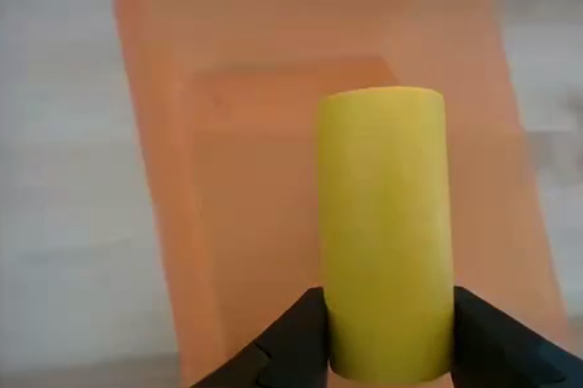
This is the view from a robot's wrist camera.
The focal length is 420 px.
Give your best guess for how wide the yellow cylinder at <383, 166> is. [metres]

0.028 m, roughly.

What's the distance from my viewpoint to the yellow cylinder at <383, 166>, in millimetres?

Estimated at 85 mm.

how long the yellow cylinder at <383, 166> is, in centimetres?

Probably 6.0 cm.

